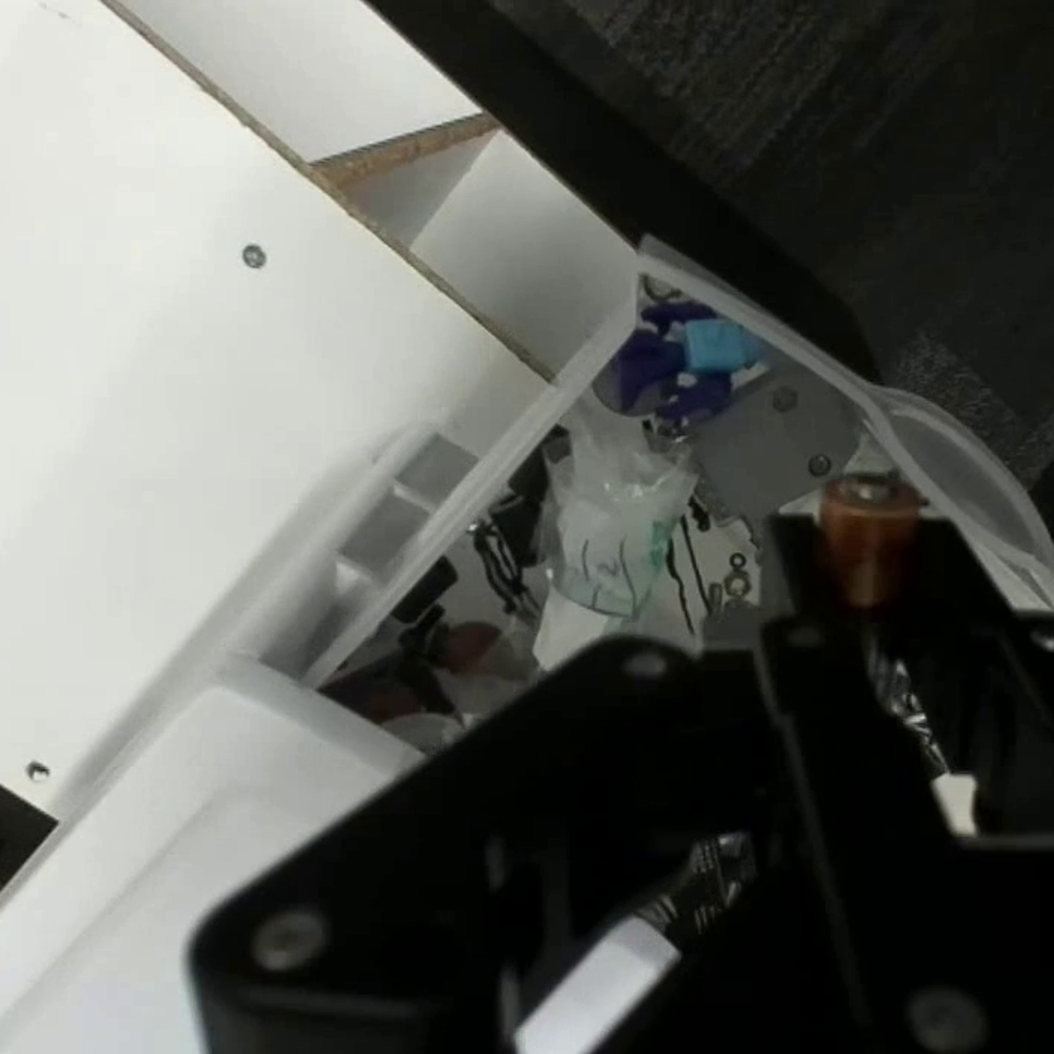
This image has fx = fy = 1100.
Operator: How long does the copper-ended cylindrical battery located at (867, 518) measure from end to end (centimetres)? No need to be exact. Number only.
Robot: 2
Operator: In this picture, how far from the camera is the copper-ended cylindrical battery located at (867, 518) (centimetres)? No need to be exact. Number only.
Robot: 15
